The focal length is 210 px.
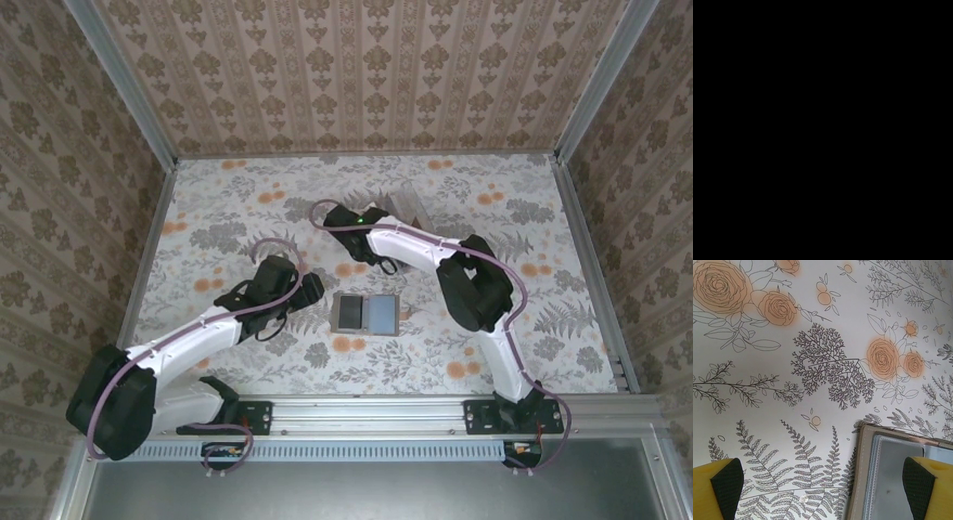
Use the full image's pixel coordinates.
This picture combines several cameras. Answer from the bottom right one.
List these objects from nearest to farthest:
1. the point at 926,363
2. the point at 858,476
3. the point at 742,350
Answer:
the point at 742,350 < the point at 858,476 < the point at 926,363

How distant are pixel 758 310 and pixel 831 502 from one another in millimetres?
156

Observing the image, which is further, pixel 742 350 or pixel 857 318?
pixel 857 318

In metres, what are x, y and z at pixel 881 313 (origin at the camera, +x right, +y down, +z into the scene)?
(0.057, -0.075, 0.207)

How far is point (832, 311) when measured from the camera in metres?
0.18

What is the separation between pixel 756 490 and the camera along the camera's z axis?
0.14 m

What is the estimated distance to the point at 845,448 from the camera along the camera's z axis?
0.17m

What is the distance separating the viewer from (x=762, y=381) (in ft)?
0.49

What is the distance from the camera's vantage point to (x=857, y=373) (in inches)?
7.37

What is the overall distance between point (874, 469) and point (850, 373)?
8.3cm

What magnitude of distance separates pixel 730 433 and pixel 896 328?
0.18 m

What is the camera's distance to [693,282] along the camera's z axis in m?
0.13

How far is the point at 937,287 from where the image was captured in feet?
0.83

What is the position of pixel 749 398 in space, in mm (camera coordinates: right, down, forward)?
(-51, 5, 143)

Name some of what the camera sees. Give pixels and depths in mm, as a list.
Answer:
- card holder (887, 476): 178 mm

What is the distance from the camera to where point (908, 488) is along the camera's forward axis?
8.9 centimetres

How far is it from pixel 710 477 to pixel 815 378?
0.360 ft

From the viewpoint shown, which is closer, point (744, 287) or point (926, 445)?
point (744, 287)
